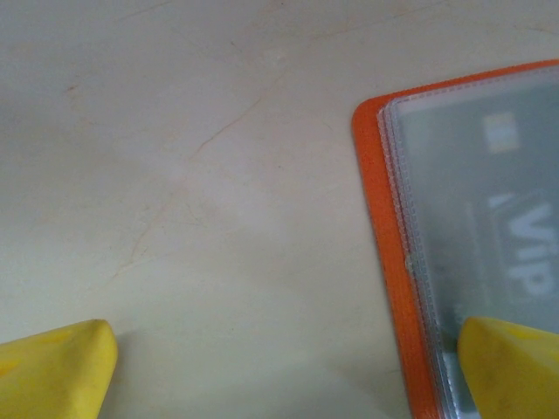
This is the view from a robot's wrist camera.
* **the spot at pixel (x=425, y=136) distance to camera:** 107 mm
* **the spot at pixel (x=270, y=285) distance to camera:** 103 mm
* **camera-to-spot at pixel (x=458, y=88) distance:** 108 mm
* **depth of the spot at pixel (x=114, y=206):** 105 mm
* **the spot at pixel (x=161, y=125) distance from lens:** 106 mm
* **the spot at pixel (x=175, y=294) range from camera:** 103 mm
